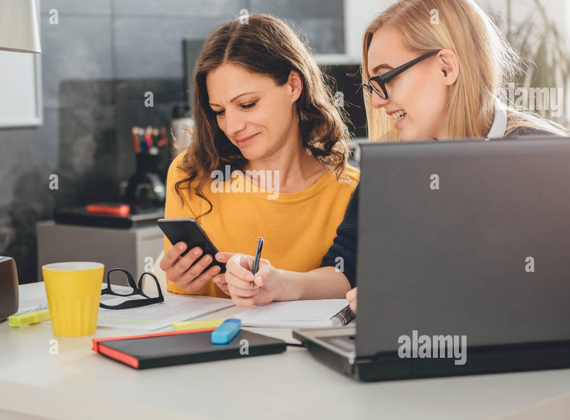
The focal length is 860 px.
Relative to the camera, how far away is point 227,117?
2.03 meters

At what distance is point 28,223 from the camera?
3.26 m

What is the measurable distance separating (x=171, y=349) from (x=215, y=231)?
0.89 m

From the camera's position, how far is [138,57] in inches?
139

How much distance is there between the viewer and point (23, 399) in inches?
42.9

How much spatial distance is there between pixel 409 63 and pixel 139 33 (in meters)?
2.04

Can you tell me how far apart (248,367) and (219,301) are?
48 cm

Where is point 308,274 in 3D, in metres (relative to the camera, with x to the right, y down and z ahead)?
(0.05, 0.13, 1.71)

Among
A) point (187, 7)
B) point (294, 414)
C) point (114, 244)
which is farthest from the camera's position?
point (187, 7)

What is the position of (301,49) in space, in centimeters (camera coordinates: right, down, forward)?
(4, -40, 212)

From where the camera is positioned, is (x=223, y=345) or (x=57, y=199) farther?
(x=57, y=199)

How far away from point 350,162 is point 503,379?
1.44 m

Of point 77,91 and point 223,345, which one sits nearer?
point 223,345

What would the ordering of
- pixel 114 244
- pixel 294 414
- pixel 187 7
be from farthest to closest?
1. pixel 187 7
2. pixel 114 244
3. pixel 294 414

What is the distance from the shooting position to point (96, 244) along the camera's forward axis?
10.4ft

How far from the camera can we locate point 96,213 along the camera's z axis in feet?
10.5

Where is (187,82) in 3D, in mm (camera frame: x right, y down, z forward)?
(-386, -505, 3385)

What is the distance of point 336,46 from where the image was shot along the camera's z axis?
4245 mm

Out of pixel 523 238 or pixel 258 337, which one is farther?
pixel 258 337

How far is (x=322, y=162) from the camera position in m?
2.16

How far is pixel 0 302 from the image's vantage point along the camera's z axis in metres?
1.43

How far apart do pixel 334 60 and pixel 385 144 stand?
259 centimetres

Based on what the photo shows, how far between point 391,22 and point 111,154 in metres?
1.98
